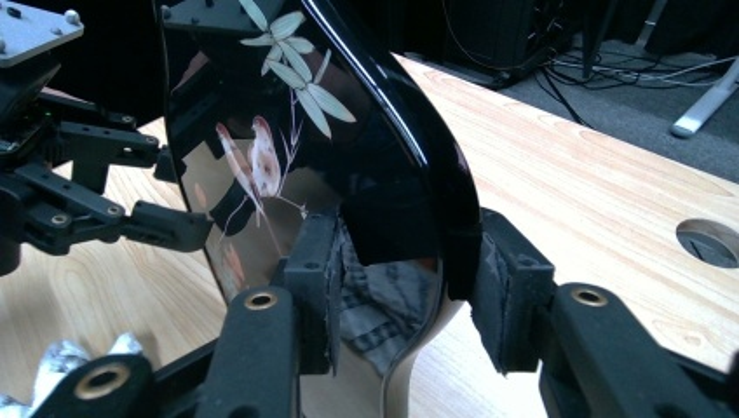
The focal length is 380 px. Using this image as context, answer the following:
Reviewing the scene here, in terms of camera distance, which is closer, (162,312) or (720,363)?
(720,363)

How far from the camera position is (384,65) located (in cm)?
8.6

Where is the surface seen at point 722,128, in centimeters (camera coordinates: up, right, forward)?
(29.2, 126.1, 133.7)

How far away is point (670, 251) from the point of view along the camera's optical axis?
0.30 m

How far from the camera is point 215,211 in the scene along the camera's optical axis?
0.655 ft

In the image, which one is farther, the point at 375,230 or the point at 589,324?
the point at 375,230

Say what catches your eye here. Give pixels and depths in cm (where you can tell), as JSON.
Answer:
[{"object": "cloth", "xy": [53, 366], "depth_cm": 23.0}, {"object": "tray", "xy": [288, 131]}]

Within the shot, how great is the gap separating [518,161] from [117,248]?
1.278 feet

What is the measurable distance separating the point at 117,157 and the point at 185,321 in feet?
0.44

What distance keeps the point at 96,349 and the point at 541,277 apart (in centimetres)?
32.5

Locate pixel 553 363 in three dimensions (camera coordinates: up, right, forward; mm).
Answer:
(-28, 34, 68)

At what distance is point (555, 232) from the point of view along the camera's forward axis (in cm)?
31.7

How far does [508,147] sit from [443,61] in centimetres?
130.8

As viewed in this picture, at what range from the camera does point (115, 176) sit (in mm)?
409

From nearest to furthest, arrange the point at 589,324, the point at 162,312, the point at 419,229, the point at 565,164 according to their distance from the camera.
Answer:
1. the point at 589,324
2. the point at 419,229
3. the point at 162,312
4. the point at 565,164

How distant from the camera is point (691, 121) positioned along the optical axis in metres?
1.33

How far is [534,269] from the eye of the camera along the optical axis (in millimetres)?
71

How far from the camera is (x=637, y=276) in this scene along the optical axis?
0.932ft
